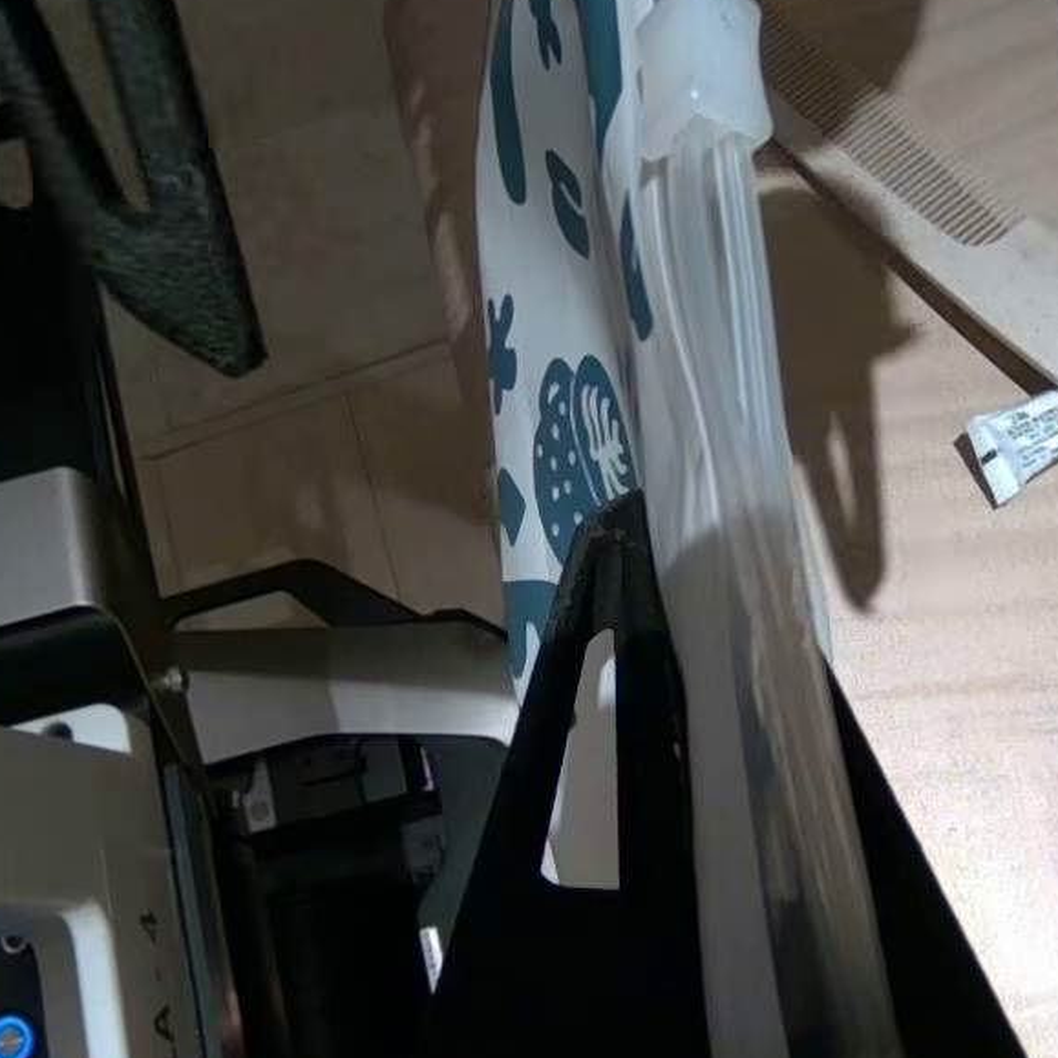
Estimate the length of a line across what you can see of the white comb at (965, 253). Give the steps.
Real span: about 2.6 cm
Edges: (933, 293), (1006, 204)
Span in pixels = sqrt((1006 - 933)^2 + (293 - 204)^2) = 115 px
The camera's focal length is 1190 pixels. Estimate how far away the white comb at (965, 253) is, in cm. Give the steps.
Distance from the camera = focal length * real span / span in pixels = 1190 * 2.6 / 115 = 26.9 cm
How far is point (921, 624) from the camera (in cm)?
25.6
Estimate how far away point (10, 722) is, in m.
0.395
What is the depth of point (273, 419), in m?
1.118
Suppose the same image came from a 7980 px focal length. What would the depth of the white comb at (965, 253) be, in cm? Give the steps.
Distance from the camera = focal length * real span / span in pixels = 7980 * 2.6 / 115 = 180.4 cm
